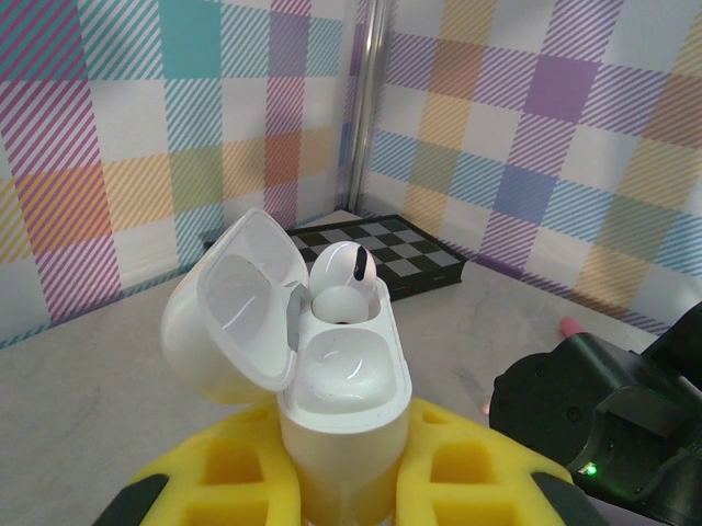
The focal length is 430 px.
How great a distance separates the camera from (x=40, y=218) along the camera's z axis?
17.87 inches

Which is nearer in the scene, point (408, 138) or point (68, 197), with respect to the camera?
point (68, 197)

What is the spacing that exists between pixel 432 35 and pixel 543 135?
0.261 meters

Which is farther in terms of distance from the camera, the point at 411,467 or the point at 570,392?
the point at 570,392

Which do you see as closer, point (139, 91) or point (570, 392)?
point (570, 392)

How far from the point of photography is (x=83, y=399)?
15.84 inches

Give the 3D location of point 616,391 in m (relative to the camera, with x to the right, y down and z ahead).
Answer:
(0.110, 0.052, 0.172)

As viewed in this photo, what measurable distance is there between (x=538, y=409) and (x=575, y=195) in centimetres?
61.1

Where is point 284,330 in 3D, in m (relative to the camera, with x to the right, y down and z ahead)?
(-0.010, 0.011, 0.073)

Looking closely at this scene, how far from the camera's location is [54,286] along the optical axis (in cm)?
49.1

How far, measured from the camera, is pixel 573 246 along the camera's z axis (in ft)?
2.404

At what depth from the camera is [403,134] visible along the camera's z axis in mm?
846

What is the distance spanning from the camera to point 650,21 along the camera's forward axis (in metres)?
0.583

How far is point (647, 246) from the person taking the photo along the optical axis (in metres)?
0.669

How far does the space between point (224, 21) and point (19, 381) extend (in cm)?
47.5

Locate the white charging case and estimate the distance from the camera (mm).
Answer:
(342,427), 58 mm

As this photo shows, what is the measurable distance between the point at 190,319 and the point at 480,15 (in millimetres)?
802

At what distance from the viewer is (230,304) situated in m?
0.065
